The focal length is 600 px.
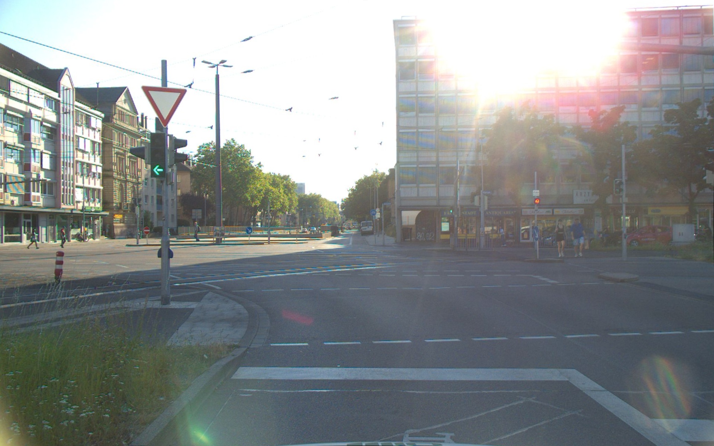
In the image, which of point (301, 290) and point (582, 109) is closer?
point (301, 290)

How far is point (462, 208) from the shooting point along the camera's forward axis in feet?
177

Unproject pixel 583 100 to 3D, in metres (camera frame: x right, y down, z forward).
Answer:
(19.82, -10.19, 54.02)

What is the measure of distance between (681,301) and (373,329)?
7.03m

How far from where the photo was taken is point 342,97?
1861 centimetres

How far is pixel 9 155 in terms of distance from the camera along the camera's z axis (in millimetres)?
62557

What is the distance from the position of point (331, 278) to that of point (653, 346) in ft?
34.7

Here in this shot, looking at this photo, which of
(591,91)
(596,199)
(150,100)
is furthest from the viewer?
(591,91)

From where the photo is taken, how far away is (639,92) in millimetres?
53684

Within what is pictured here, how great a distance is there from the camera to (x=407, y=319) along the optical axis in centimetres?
988

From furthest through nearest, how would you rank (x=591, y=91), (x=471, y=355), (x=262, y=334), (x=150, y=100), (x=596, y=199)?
(x=591, y=91), (x=596, y=199), (x=150, y=100), (x=262, y=334), (x=471, y=355)

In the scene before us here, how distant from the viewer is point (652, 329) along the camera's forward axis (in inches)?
354

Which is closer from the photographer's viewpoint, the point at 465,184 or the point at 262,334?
the point at 262,334

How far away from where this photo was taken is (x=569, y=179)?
56494 mm

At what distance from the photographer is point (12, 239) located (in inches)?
2450

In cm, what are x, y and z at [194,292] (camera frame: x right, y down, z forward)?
(-384, 159, 1369)

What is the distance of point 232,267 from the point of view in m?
22.2

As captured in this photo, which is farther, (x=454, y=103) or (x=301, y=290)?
(x=454, y=103)

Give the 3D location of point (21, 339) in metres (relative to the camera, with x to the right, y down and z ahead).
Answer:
(-3.12, 1.05, 5.48)

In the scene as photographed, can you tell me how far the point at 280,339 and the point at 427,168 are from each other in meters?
47.8

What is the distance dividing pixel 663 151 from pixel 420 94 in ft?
68.1

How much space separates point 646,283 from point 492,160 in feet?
131

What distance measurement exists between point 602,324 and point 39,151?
6797cm
